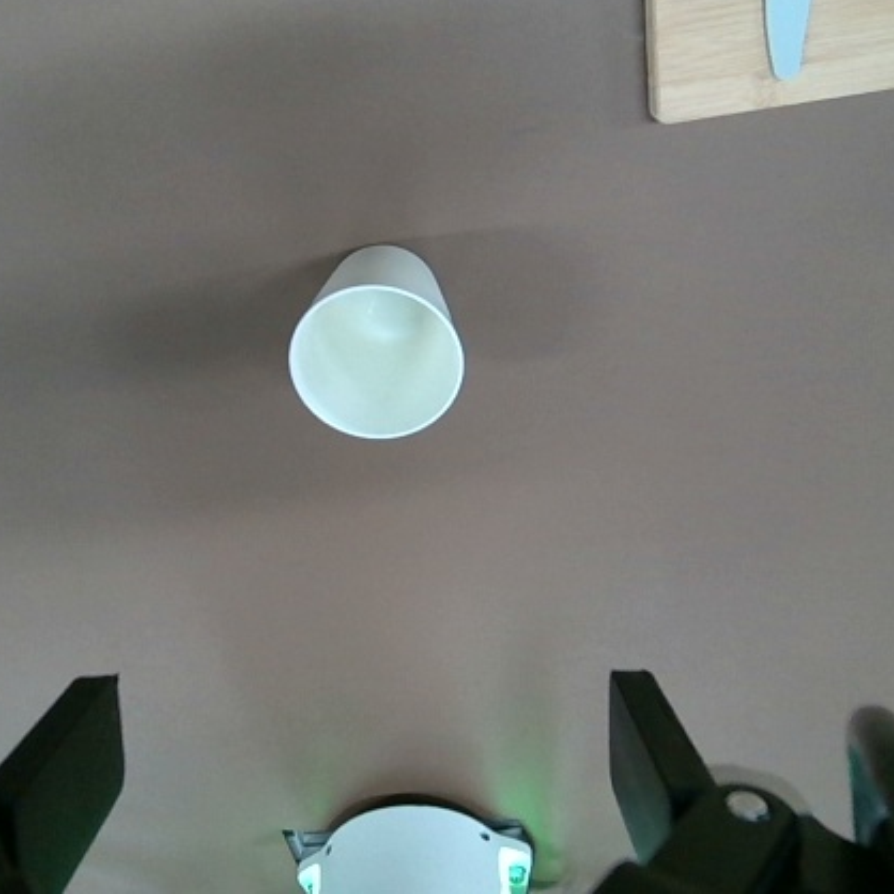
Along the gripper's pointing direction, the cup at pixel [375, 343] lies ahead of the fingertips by 0.280 meters.
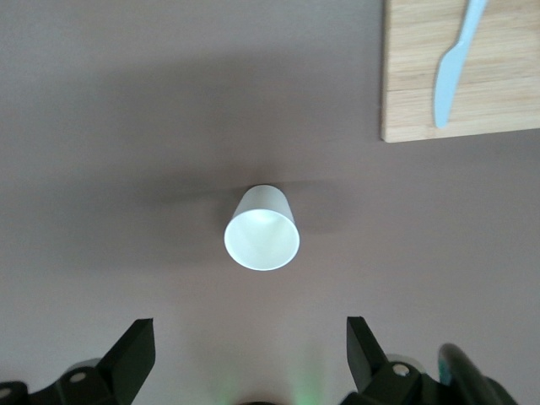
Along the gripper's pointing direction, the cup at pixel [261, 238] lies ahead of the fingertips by 0.226 meters.
